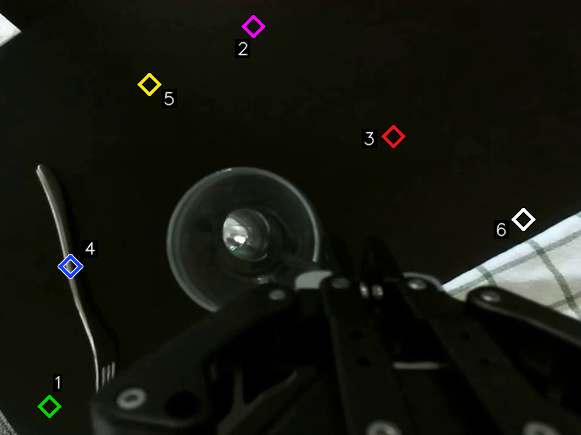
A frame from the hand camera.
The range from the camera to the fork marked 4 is 302 mm.
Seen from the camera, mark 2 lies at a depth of 319 mm.
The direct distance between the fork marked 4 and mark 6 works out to 318 mm.
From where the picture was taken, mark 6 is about 319 mm away.
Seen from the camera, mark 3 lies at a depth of 319 mm.
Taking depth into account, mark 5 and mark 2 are 85 mm apart.
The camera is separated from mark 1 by 299 mm.
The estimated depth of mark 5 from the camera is 314 mm.
